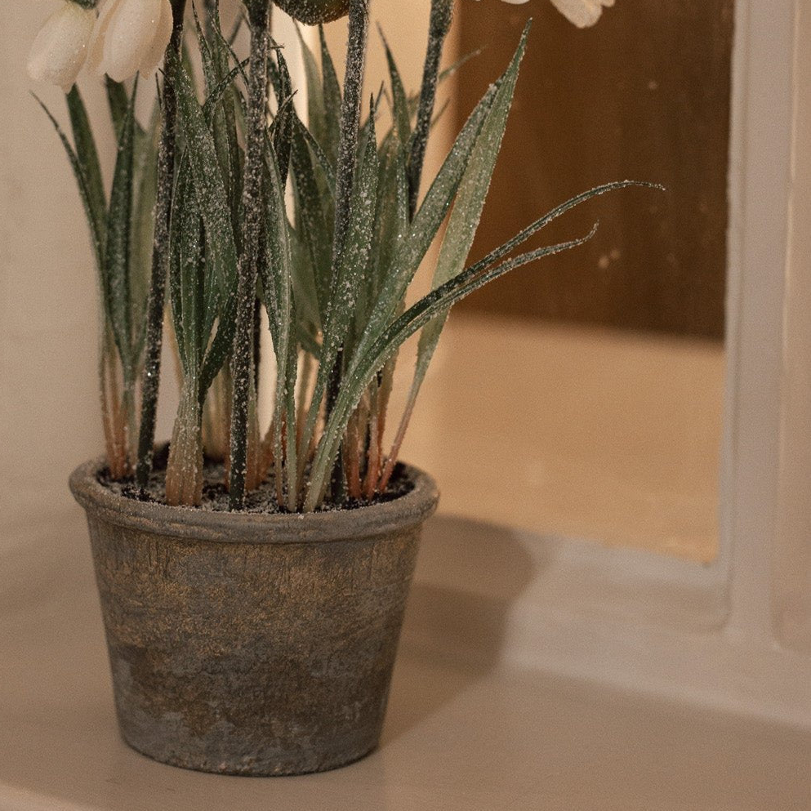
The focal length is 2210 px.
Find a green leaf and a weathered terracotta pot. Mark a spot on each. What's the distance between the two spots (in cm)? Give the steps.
Green leaf: at (470, 202), depth: about 61.7 cm
Weathered terracotta pot: at (252, 627), depth: about 59.6 cm
Offset across the image: about 13.0 cm
Depth offset = 61.7 - 59.6 = 2.1 cm
Straight-line distance = sqrt(offset across the image^2 + depth offset^2) = sqrt(13.0^2 + 2.1^2) = 13.2 cm
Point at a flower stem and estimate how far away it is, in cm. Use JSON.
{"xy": [164, 165], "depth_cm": 61.0}
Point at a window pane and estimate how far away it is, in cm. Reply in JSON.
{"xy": [652, 276], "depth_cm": 74.0}
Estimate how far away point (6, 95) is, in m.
0.720
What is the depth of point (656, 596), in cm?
69.8
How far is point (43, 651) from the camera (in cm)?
71.7
